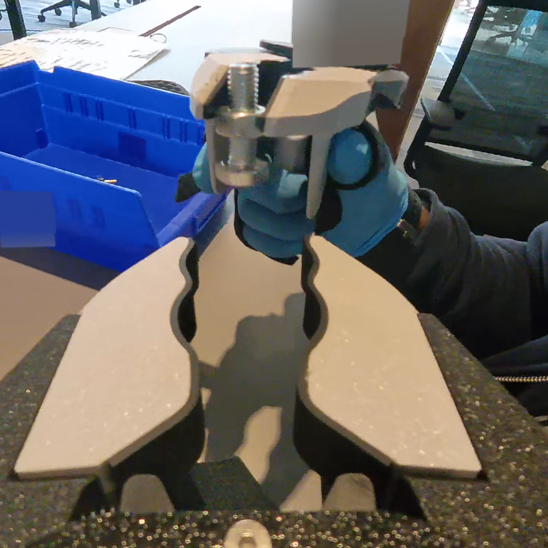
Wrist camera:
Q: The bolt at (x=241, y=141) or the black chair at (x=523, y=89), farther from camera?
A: Looks like the black chair.
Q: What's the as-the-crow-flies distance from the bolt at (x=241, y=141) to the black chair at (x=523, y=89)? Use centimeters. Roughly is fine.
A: It comes to 166 cm.
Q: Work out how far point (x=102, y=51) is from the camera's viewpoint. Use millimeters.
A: About 877 mm.
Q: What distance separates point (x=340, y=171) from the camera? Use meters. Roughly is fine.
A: Roughly 0.17 m.
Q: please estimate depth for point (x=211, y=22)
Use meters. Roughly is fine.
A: Its depth is about 1.26 m.
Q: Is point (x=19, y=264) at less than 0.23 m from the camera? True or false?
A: false
